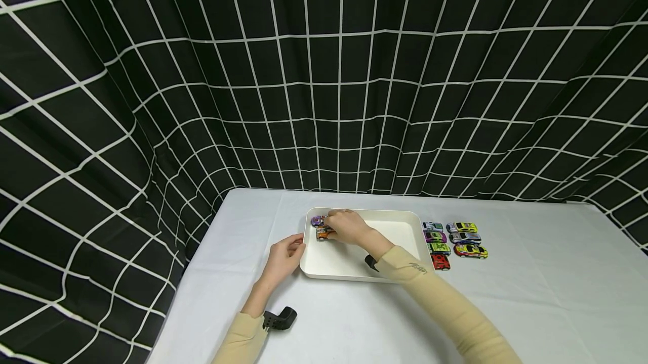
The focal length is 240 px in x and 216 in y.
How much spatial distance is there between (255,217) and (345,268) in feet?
0.90

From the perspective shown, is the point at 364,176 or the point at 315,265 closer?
the point at 315,265

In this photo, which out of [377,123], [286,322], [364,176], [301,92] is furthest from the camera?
[364,176]

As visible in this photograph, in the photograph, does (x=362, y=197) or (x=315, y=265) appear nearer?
(x=315, y=265)

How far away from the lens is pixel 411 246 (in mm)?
555

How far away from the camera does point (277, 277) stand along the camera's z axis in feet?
1.42

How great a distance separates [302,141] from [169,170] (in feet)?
0.97

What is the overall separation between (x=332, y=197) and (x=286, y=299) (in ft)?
1.00

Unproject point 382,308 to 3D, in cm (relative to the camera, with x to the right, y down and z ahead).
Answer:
(12.2, 26.7, 45.7)

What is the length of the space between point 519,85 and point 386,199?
379 millimetres

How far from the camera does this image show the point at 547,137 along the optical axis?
0.52 meters

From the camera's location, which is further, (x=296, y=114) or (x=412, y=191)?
(x=412, y=191)

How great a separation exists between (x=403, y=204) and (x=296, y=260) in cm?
33.4

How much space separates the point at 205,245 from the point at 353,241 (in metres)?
0.35

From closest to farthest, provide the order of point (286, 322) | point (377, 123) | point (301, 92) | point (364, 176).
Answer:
point (286, 322), point (301, 92), point (377, 123), point (364, 176)

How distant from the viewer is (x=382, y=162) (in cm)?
61.0

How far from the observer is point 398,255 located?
40.1 cm

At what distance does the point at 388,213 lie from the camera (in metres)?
0.61

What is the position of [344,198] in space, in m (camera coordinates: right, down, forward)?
(0.073, 0.051, 0.674)

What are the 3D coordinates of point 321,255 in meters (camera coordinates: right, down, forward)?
(0.006, 0.183, 0.540)

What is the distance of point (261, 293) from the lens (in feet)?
1.35

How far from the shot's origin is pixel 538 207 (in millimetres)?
642

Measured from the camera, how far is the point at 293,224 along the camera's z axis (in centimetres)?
61.0
